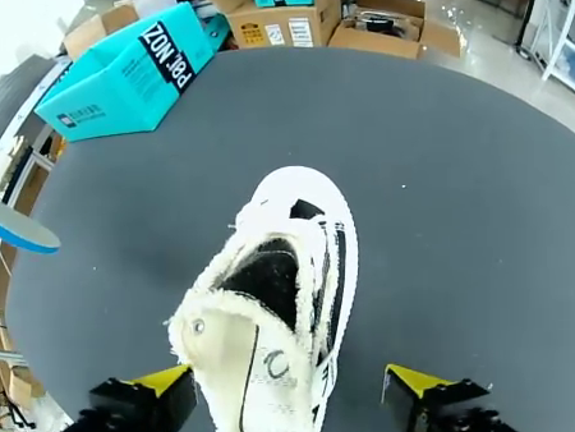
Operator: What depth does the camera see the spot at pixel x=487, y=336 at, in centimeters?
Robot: ~17.8 centimeters
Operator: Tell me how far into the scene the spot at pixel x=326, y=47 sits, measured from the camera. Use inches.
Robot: ~16.2 inches
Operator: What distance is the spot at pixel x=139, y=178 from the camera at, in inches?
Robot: ~13.6 inches
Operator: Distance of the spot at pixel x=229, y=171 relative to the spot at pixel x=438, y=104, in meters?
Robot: ~0.296 meters
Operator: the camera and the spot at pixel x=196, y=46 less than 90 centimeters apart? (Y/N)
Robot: Y
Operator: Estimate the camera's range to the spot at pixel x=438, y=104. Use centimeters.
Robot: ~31.0 centimeters
